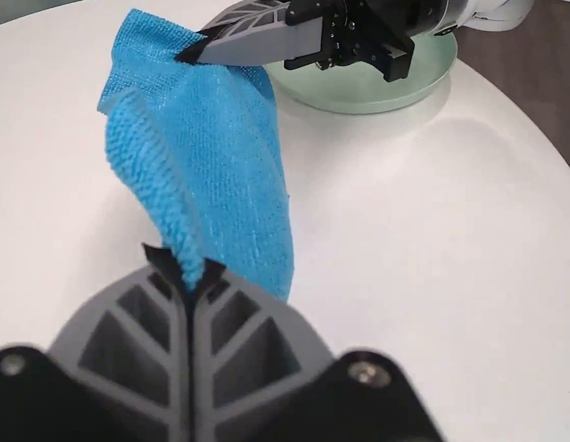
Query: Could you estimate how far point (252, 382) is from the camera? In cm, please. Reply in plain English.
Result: The range from the camera to point (252, 382) is 9.7 centimetres.
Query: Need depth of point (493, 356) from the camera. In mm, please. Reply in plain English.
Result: In this image, the depth of point (493, 356) is roughly 311 millimetres.
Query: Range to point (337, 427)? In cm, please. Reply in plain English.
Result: Relative to the camera, point (337, 427) sits at a depth of 7.3 centimetres.
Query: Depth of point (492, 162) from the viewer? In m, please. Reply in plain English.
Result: Point (492, 162) sits 0.404 metres from the camera.
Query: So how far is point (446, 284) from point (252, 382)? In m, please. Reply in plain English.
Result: Straight-line distance, point (446, 284) to point (252, 382): 0.270 metres.
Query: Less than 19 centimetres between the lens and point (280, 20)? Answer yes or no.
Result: no
